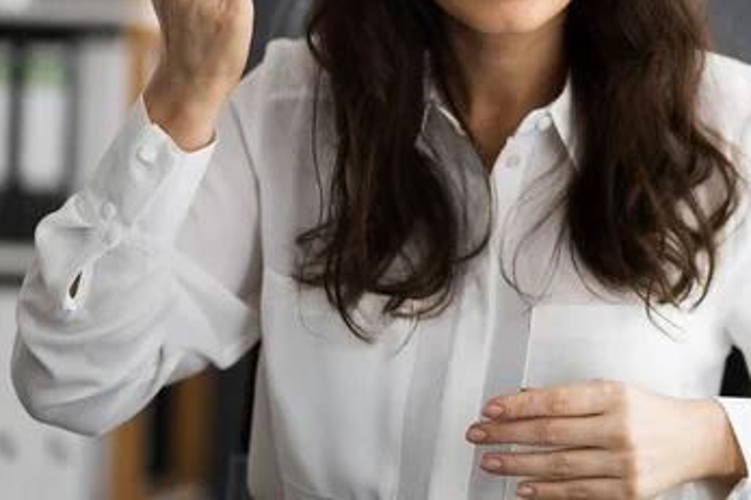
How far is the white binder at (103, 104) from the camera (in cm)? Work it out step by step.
Edges: (83, 39), (80, 188)
Actual size: about 23.8 cm
Size in the image = sqrt((83 - 80)^2 + (188 - 39)^2) = 149 px
Focal length: about 1650 px
Distance = focal length * actual size / size in the image = 1650 * 23.8 / 149 = 263.6 cm
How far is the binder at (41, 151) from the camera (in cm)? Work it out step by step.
Edges: (36, 40), (29, 236)
Actual size: about 31.5 cm
Size in the image = sqrt((36 - 29)^2 + (236 - 40)^2) = 196 px
Distance = focal length * actual size / size in the image = 1650 * 31.5 / 196 = 265.2 cm
